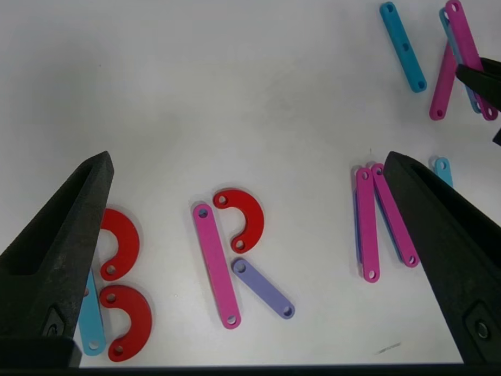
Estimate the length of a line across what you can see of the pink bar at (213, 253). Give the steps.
Actual size ~ 13.2 cm
Edges: (200, 204), (233, 328)
Size in the image = sqrt((233 - 200)**2 + (328 - 204)**2) = 128 px
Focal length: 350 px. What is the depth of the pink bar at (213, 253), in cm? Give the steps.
Depth = focal length * actual size / size in the image = 350 * 13.2 / 128 = 36.1 cm
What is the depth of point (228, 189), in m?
0.374
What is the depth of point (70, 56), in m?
0.349
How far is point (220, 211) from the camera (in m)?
0.371
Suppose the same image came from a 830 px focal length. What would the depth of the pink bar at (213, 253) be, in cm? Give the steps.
Depth = focal length * actual size / size in the image = 830 * 13.2 / 128 = 85.6 cm
